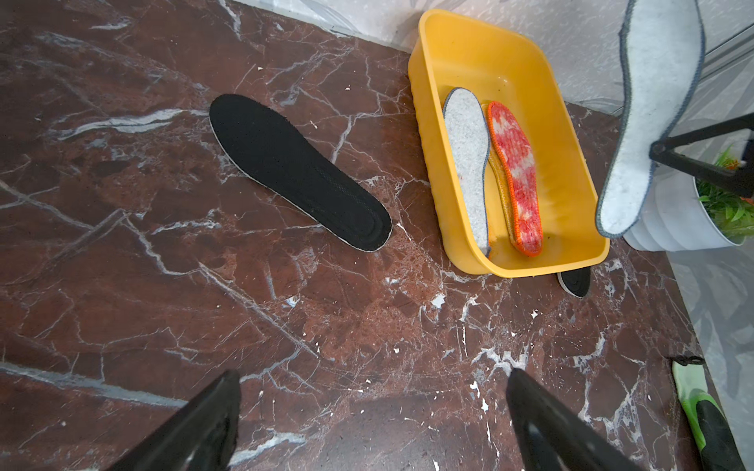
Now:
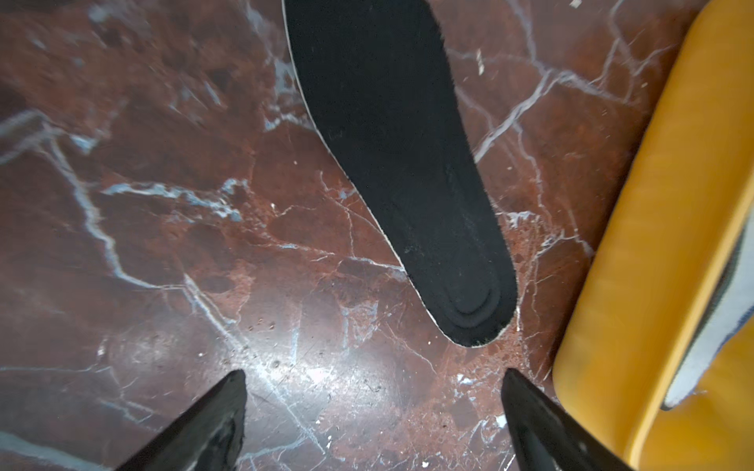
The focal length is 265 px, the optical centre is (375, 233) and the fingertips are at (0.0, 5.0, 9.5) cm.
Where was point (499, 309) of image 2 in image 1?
[384, 226]
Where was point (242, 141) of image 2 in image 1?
[212, 192]
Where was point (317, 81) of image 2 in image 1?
[239, 155]
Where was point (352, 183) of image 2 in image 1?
[273, 190]
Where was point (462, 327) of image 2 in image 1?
[368, 243]
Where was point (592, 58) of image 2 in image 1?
[369, 104]
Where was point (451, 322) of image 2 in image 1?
[359, 241]
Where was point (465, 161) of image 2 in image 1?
[325, 163]
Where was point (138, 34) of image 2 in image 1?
[157, 166]
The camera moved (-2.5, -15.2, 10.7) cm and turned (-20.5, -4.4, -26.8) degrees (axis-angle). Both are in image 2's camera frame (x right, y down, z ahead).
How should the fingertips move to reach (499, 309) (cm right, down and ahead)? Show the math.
Match in image 1: (384, 226)
Lens distortion: small
With the camera's turn undone = (384, 226) rotated by (20.5, 4.4, 26.8) degrees = (431, 140)
Parallax in y = 140 − 309 = -169 px
Pixels from centre = 140 − 233 = -93 px
Depth = (focal length × move down − pixels from centre × move ahead) / parallax = (265 × (-15.2) − (-93) × 10.7) / (-169) = (-4028 − (-995.1)) / (-169) = -3032.9 / (-169) = 17.9 cm
Right of the camera ≈ 8.4 cm
Down from the camera ≈ 4.8 cm
Offset = (right, down, depth) − fingertips = (8.4, 4.8, 17.9) − (0.0, 5.0, 9.5) = (8.4, -0.2, 8.4) cm
Between the fingers? no
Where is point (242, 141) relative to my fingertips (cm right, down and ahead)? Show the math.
Match in image 1: (212, 192)
Lens distortion: small
With the camera's turn undone = (212, 192) rotated by (20.5, 4.4, 26.8) degrees = (276, 13)
Parallax in y = 13 − 141 = -128 px
Pixels from centre = 13 − 233 = -220 px
Depth = (focal length × move down − pixels from centre × move ahead) / parallax = (265 × (-15.2) − (-220) × 10.7) / (-128) = (-4028 − (-2354)) / (-128) = -1674 / (-128) = 13.1 cm
Right of the camera ≈ -6.6 cm
Down from the camera ≈ -4.3 cm
Offset = (right, down, depth) − fingertips = (-6.6, -4.3, 13.1) − (0.0, 5.0, 9.5) = (-6.6, -9.3, 3.6) cm
Between the fingers? no
